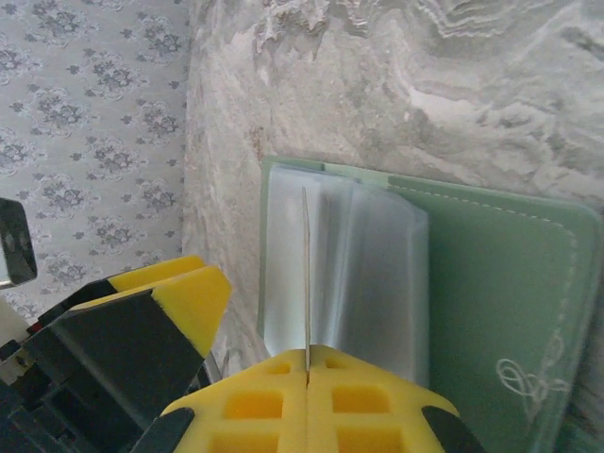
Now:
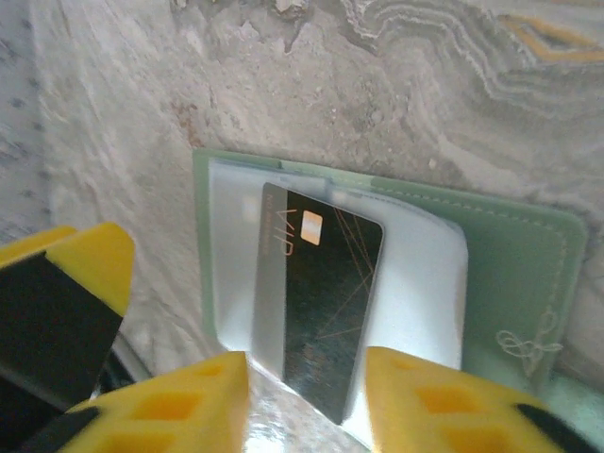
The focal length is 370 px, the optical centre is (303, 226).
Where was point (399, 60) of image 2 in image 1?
[381, 34]
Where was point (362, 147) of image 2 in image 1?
[359, 121]
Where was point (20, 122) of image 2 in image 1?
[171, 176]
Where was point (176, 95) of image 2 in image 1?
[252, 123]
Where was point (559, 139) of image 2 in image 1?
[498, 53]
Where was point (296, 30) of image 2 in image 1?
[319, 40]
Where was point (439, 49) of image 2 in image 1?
[406, 13]
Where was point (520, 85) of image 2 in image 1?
[464, 16]
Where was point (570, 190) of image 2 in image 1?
[513, 100]
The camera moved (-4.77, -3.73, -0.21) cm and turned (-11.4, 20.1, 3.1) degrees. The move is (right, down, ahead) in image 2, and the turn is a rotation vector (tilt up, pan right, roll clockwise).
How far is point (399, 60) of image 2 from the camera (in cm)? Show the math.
Same point in image 1: (381, 34)
Lens distortion: small
With the camera's turn undone = (381, 34) rotated by (11.4, -20.1, -3.1) degrees = (237, -71)
Shift in x = 237 - 399 = -162 px
Pixels from centre = 237 - 303 = -66 px
Depth = (focal length · move right - pixels from centre · move ahead) / shift = (370 · (-4.77) - (-66) · (-0.21)) / (-162) = (-1764.9 - 13.86) / (-162) = -1778.76 / (-162) = 11.0 cm
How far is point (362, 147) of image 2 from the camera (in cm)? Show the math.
Same point in image 1: (359, 121)
Lens distortion: small
With the camera's turn undone = (359, 121) rotated by (11.4, -20.1, -3.1) degrees = (218, 33)
Shift in x = 218 - 362 = -144 px
Pixels from centre = 218 - 303 = -85 px
Depth = (focal length · move right - pixels from centre · move ahead) / shift = (370 · (-4.77) - (-85) · (-0.21)) / (-144) = (-1764.9 - 17.85) / (-144) = -1782.75 / (-144) = 12.4 cm
